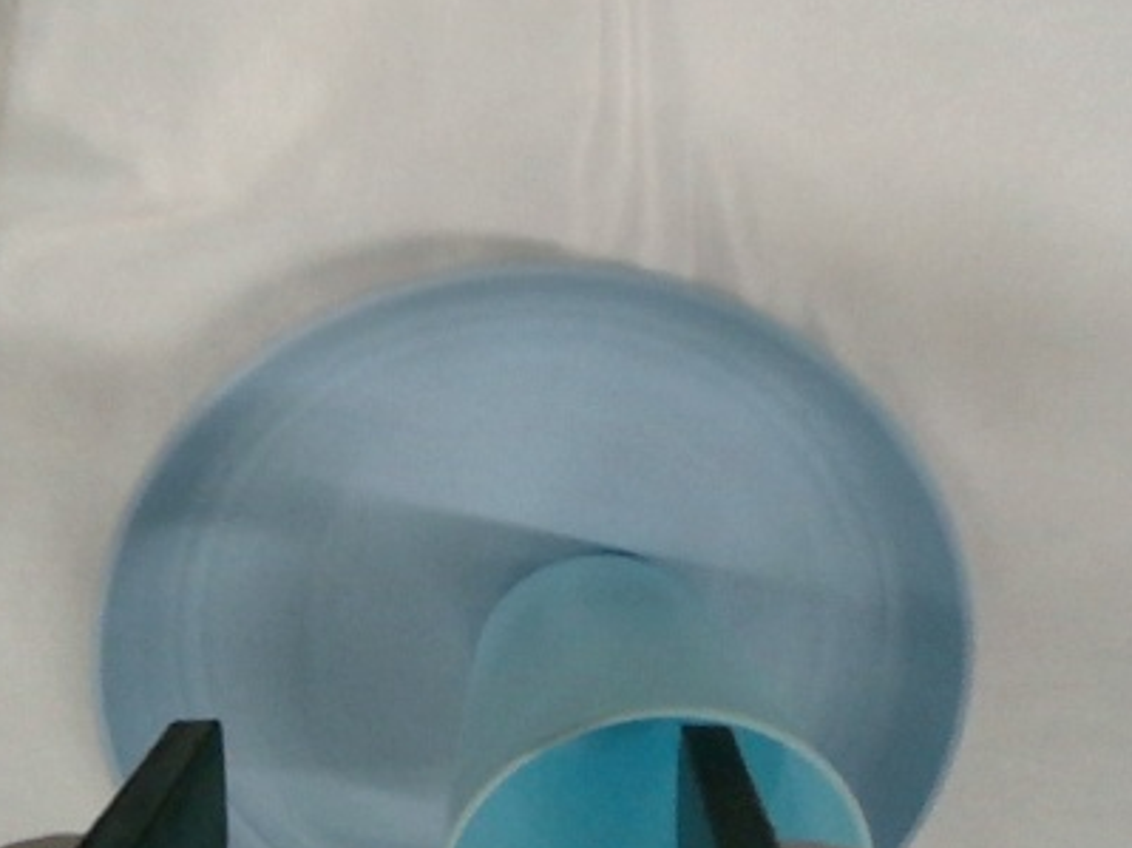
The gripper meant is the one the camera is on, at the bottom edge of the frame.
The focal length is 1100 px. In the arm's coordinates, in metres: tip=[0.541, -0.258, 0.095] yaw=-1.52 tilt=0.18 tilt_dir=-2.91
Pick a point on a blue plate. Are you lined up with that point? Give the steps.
Blue plate: at (336, 554)
Going straight down, the gripper lands at: (449, 765)
Error right in the image ≈ -0.028 m
Error up in the image ≈ 0.001 m
Image right, in the arm's axes = (cos(yaw), sin(yaw)) = (cos(-1.52), sin(-1.52)) = (0.051, -0.999)
Image up, in the arm's axes = (-sin(yaw), cos(yaw)) = (0.999, 0.051)
Move = error right * image right + error up * image up = -0.028 * (0.051, -0.999) + 0.001 * (0.999, 0.051) = (0.000, 0.028) m
Goal = tip + move = (0.541, -0.258) + (0.000, 0.028) = (0.541, -0.230) m
Length of the move = sqrt(0.000^2 + 0.028^2) = 0.028 m
Lined up (within 0.02 m)? 0.028 >= 0.02, so no
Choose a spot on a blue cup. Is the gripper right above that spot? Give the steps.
Blue cup: at (636, 826)
Going straight down, the gripper lands at: (449, 765)
Error right in the image ≈ 0.037 m
Error up in the image ≈ -0.043 m
Image right, in the arm's axes = (cos(yaw), sin(yaw)) = (cos(-1.52), sin(-1.52)) = (0.051, -0.999)
Image up, in the arm's axes = (-sin(yaw), cos(yaw)) = (0.999, 0.051)
Move = error right * image right + error up * image up = 0.037 * (0.051, -0.999) + (-0.043) * (0.999, 0.051) = (-0.041, -0.039) m
Goal = tip + move = (0.541, -0.258) + (-0.041, -0.039) = (0.500, -0.297) m
Length of the move = sqrt((-0.041)^2 + (-0.039)^2) = 0.057 m
Lined up (within 0.02 m)? 0.057 >= 0.02, so no
